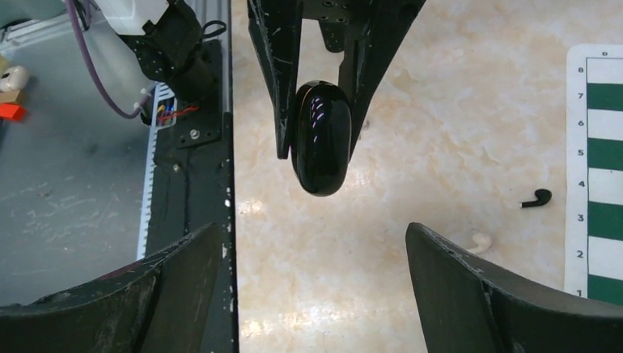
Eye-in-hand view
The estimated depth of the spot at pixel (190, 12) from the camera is 43.9 centimeters.
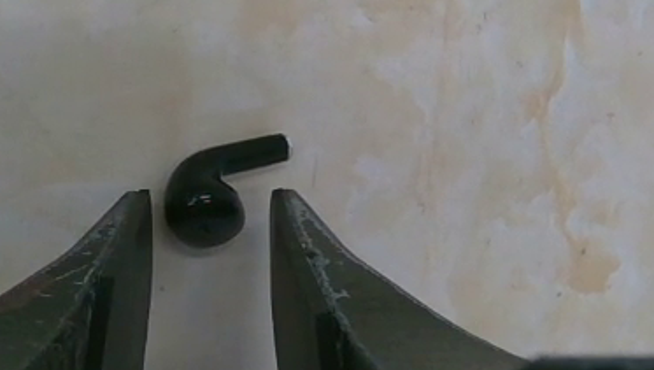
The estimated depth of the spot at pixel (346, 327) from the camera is 8.7 centimeters.
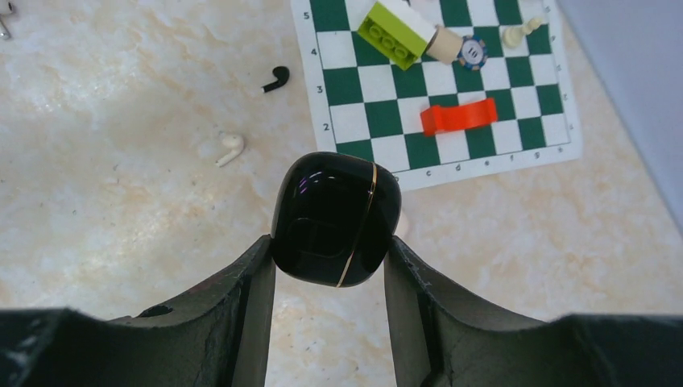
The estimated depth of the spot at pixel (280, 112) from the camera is 32.5 centimeters.
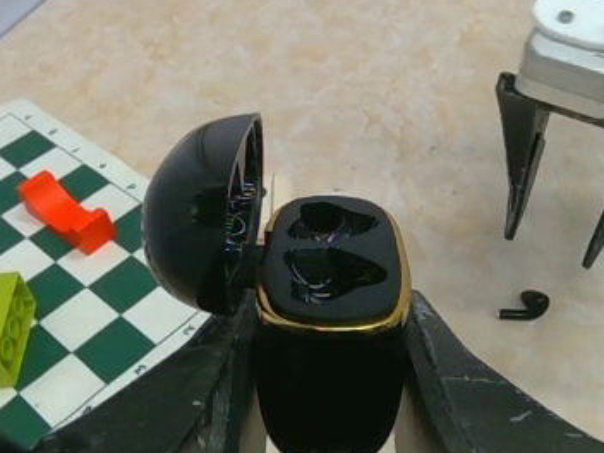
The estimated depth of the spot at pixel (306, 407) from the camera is 11.8 centimeters.
